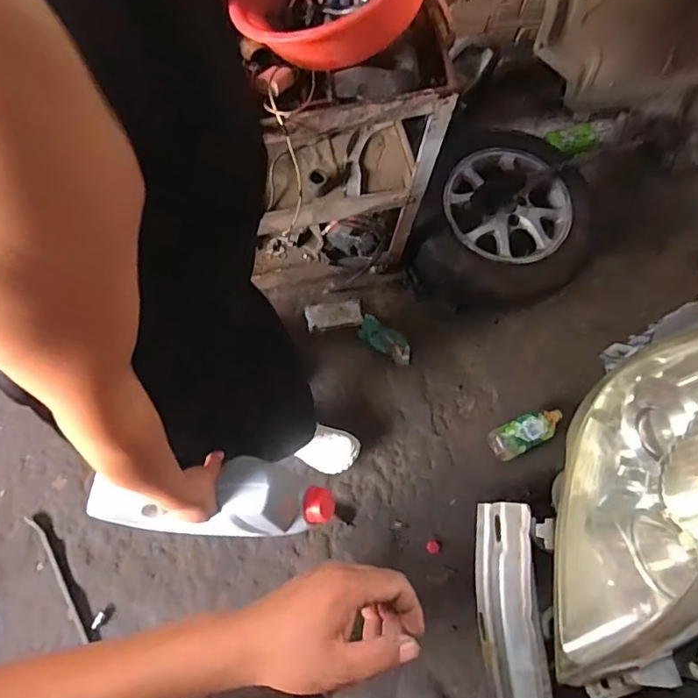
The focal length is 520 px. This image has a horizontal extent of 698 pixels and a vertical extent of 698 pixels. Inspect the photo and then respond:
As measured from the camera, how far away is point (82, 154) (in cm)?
21.6

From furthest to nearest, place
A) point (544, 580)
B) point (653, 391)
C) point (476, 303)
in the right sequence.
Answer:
point (476, 303) → point (544, 580) → point (653, 391)

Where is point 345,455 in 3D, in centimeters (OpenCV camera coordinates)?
(-0.8, 28.3, 138.5)

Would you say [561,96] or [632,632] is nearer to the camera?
[632,632]

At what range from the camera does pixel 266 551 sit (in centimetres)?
140.5

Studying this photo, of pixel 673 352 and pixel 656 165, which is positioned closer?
pixel 673 352

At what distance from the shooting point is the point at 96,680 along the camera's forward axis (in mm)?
343

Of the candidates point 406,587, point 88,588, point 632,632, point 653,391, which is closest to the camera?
point 406,587

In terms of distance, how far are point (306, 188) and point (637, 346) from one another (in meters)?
0.80

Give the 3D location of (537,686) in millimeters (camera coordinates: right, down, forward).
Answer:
(232, 417, 650)

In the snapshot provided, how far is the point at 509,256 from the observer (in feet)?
5.04

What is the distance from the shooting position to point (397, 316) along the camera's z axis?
1.62m

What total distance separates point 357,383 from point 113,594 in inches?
34.23

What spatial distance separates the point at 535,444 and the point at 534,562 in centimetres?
77.8

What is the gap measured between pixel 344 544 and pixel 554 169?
1229 millimetres

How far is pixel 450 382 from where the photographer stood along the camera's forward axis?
1.57 meters

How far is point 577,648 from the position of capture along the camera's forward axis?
1.935ft

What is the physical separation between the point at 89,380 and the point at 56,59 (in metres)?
0.20

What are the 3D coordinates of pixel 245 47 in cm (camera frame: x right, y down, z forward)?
(-18.5, -53.6, 93.4)

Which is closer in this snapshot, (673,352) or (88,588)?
(673,352)

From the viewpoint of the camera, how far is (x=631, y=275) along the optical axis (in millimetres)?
1686

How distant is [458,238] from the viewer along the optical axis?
1544 millimetres

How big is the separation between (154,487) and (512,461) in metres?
1.15
